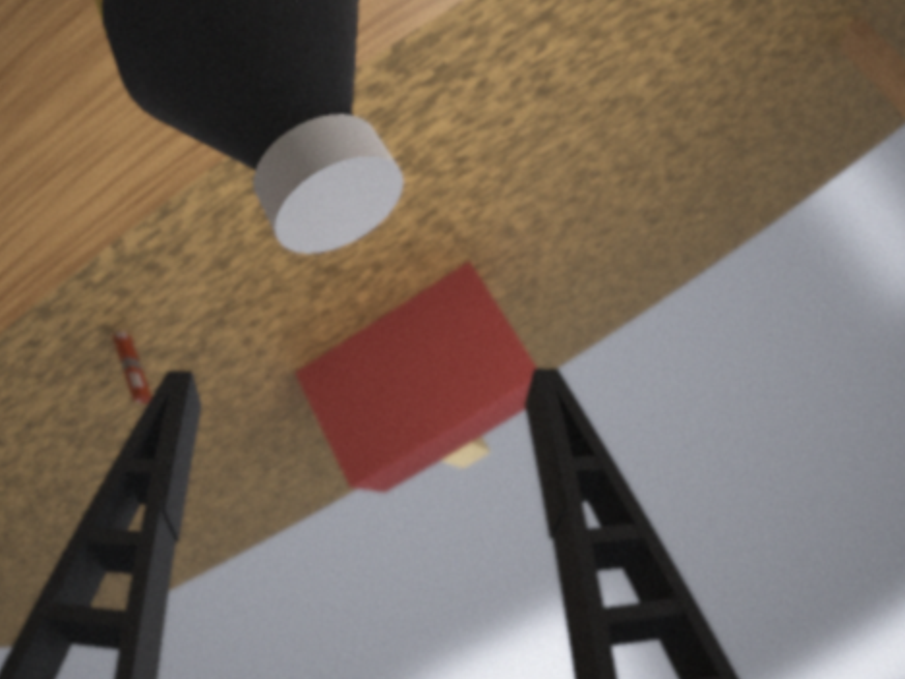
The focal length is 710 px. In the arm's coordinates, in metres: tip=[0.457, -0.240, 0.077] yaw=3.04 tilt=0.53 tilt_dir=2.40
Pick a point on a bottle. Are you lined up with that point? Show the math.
Bottle: at (231, 20)
Where the gripper would land: (278, 222)
Gap right in the image ≈ 0.007 m, after correcting for the viewing angle (in raw pixels, the point is left of the landing spot)
Gap up in the image ≈ 0.020 m
Image right, in the arm's axes = (cos(yaw), sin(yaw)) = (cos(3.04), sin(3.04)) = (-0.995, 0.101)
Image up, in the arm's axes = (-sin(yaw), cos(yaw)) = (-0.101, -0.995)
Move = gap right × image right + gap up × image up = 0.007 × (-0.995, 0.101) + 0.020 × (-0.101, -0.995) = (-0.009, -0.019) m
Goal = tip + move = (0.457, -0.240) + (-0.009, -0.019) = (0.448, -0.259) m
Distance to move = √((-0.009)² + (-0.019)²) = 0.021 m
Lined up (within 0.02 m)? 0.021 ≥ 0.02, so no
